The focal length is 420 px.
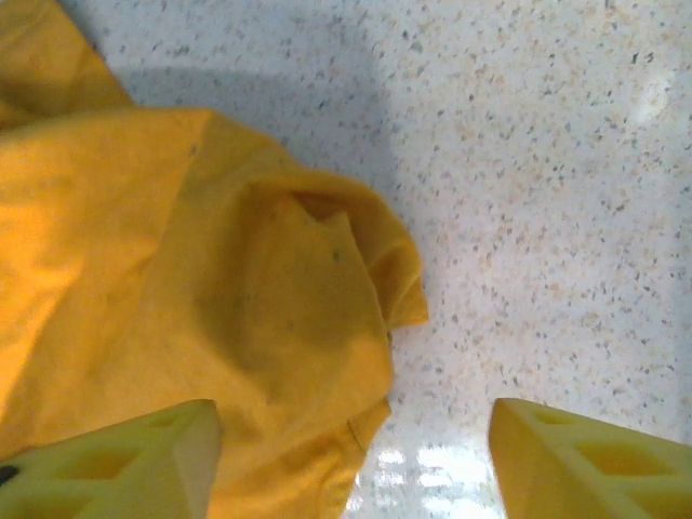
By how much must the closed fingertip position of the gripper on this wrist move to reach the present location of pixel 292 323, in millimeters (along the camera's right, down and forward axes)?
(-20, -14, 54)

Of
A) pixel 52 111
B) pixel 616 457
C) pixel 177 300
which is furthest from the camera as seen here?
pixel 52 111

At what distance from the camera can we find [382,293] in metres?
0.170

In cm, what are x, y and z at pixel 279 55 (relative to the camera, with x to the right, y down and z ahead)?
(-2.9, -9.0, 18.1)

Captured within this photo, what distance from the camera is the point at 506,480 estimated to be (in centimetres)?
8.8

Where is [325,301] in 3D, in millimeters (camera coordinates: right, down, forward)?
(-7, 13, 146)

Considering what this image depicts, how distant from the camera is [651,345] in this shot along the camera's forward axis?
18.9 cm

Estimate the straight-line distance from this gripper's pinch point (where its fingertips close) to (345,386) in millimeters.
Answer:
53

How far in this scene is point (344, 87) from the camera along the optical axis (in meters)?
0.182

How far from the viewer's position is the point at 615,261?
18.7 centimetres

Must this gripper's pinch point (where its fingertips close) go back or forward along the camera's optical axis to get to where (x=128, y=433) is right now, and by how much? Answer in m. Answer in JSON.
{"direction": "back", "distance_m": 0.019}

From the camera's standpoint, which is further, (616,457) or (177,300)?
(177,300)

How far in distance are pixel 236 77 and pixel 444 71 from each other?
0.090 metres

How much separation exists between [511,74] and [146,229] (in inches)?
6.44

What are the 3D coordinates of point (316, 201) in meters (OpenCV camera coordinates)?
(-0.012, -0.023, 0.157)

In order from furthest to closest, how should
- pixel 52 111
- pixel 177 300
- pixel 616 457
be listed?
pixel 52 111 → pixel 177 300 → pixel 616 457

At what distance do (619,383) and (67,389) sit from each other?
0.237 meters

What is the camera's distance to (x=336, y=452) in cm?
18.5

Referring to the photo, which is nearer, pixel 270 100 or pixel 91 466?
pixel 91 466

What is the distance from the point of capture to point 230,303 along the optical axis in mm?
147

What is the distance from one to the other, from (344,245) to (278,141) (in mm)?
65

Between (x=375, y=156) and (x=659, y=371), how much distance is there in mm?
161

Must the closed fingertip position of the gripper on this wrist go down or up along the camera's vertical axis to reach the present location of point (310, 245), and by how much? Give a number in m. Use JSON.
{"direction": "up", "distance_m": 0.041}

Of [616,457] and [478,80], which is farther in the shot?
[478,80]

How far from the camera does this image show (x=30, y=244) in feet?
0.500

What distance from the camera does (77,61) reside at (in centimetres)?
17.4
